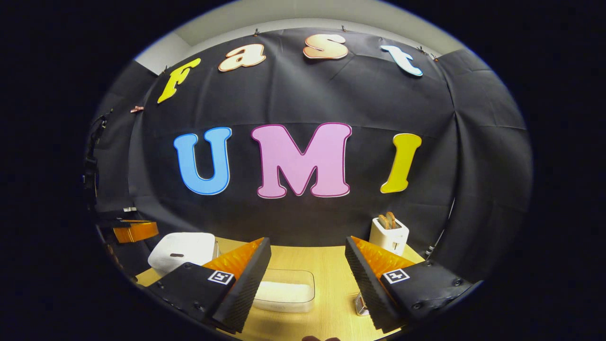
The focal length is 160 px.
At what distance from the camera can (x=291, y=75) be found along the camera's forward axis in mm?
480

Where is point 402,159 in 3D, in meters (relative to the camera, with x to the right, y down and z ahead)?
(0.416, -0.074, 0.547)

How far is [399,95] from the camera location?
0.483 metres

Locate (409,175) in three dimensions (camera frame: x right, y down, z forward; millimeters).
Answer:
(474, 3, 568)

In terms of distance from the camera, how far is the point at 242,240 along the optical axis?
67.4 centimetres

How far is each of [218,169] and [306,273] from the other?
586mm

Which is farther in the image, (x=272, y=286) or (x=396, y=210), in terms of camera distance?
(x=396, y=210)

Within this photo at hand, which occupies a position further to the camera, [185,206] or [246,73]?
[185,206]

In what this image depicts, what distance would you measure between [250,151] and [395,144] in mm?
573

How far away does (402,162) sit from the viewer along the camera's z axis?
550mm

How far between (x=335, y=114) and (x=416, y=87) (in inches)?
19.24

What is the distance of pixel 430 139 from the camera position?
51.6cm

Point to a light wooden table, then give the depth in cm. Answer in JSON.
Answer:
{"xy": [326, 265], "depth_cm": 52.5}

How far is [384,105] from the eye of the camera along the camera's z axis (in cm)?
49.8

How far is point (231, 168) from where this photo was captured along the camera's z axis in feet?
1.823

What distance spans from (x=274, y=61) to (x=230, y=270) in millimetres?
735

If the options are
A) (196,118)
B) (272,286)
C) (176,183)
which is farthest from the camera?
(176,183)

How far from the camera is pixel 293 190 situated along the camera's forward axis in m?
0.574
